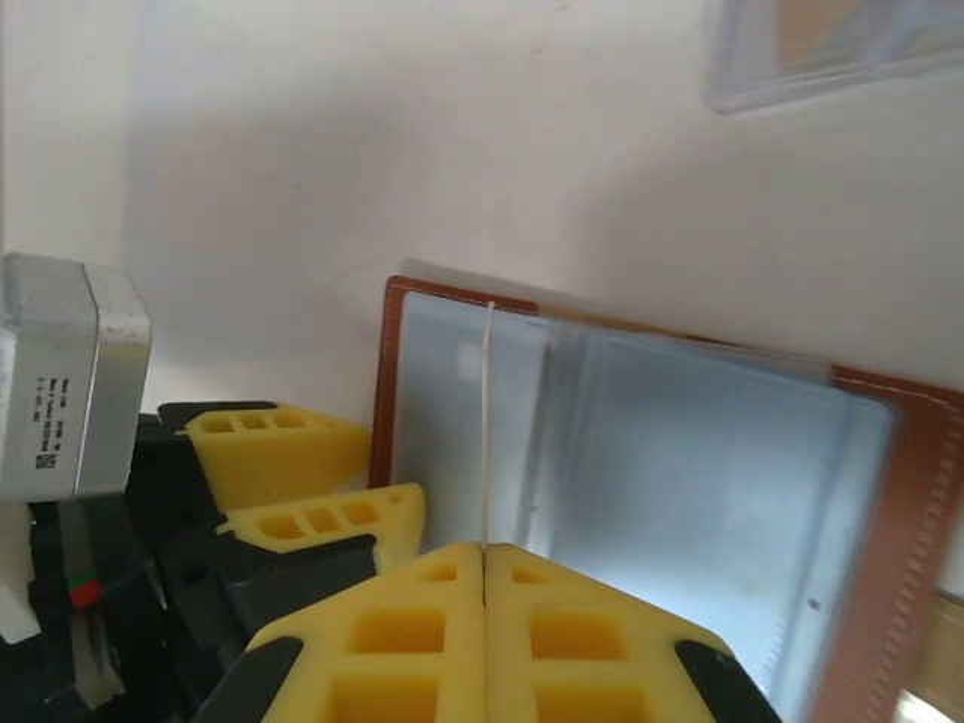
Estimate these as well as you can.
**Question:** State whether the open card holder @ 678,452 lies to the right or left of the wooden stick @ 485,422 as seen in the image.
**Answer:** Right.

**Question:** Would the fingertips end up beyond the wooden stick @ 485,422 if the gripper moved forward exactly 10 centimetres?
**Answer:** Yep.

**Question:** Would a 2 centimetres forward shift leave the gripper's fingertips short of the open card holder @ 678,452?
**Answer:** Yep.

